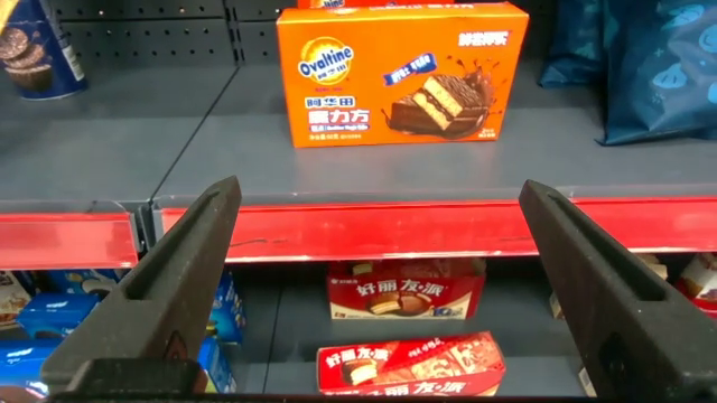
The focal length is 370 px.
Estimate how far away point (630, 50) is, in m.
0.319
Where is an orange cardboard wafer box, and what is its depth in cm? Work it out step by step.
Pixel: (399, 71)
Edge pixels: (284, 78), (515, 70)
Size in pixels = √((515 - 284)² + (78 - 70)²) = 231 px
Physical size ≈ 18.2 cm
Distance from the camera = focal length · physical size / size in pixels = 370 · 18.2 / 231 = 29.2 cm
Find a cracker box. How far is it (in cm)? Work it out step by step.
Pixel: (439, 365)
Edge pixels: (317, 364), (504, 364)
Size in pixels = 504 - 317 = 187 px
Physical size ≈ 25.2 cm
Distance from the camera = focal length · physical size / size in pixels = 370 · 25.2 / 187 = 49.9 cm
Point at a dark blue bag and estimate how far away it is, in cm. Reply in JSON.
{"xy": [661, 45], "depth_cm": 29.1}
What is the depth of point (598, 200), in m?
0.262
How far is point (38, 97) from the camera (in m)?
0.407
